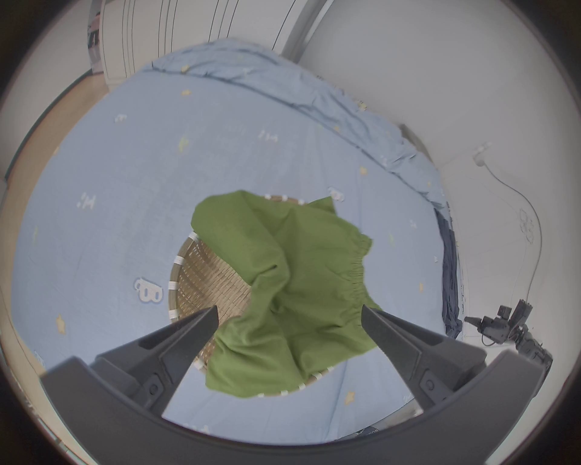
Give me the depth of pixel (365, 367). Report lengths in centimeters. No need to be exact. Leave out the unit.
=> 27
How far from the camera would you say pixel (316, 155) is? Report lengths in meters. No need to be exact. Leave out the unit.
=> 0.41
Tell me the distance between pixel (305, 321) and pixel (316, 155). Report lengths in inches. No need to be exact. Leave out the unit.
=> 16
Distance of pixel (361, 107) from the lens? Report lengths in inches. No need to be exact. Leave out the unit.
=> 25
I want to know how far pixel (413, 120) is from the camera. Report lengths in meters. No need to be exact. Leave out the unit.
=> 1.07
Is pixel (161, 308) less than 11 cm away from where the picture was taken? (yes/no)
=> no
